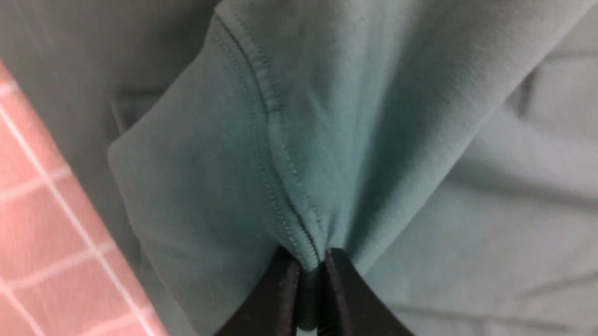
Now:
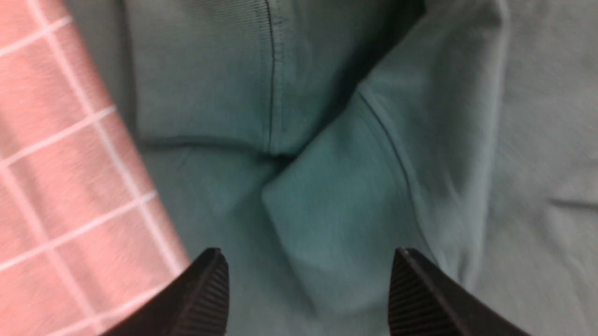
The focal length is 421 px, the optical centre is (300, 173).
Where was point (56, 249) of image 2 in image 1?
out of view
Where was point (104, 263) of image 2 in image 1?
out of view
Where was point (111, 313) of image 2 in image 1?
out of view
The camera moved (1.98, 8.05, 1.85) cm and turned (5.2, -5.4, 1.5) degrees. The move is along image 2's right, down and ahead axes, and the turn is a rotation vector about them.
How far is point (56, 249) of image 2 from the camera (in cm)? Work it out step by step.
Same point in image 1: out of view, so can't triangulate
Depth ≈ 18.2 cm
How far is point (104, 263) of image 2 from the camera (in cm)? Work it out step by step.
Same point in image 1: out of view, so can't triangulate
Depth ≈ 18.3 cm
